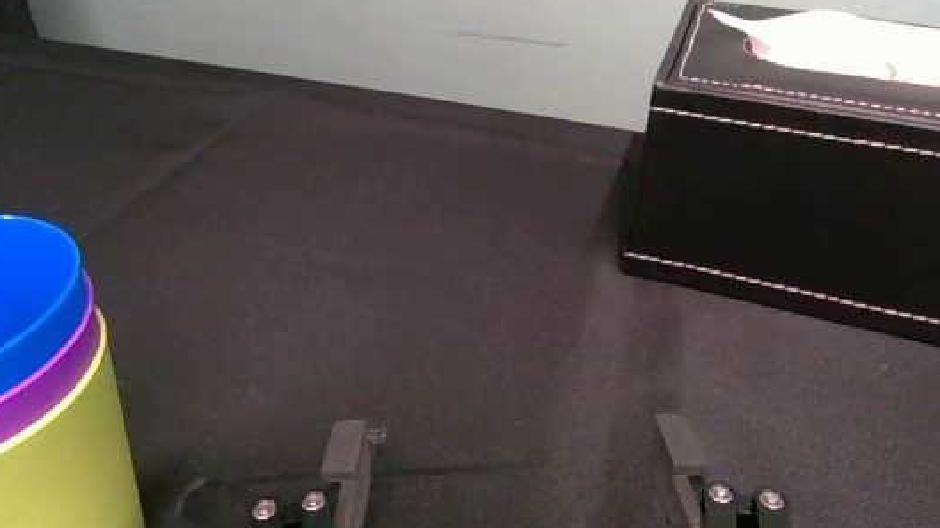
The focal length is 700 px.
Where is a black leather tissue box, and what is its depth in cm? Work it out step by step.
Pixel: (839, 196)
Opposite edges: (819, 315), (873, 79)
Apparent size = sqrt((873 - 819)^2 + (315 - 79)^2) = 242 px
Actual size ≈ 10.1 cm
Depth = focal length * actual size / apparent size = 700 * 10.1 / 242 = 29.2 cm
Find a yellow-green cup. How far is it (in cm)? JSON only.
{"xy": [29, 525], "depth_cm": 16.3}
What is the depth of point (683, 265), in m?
0.317
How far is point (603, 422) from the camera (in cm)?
25.9
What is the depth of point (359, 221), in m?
0.366
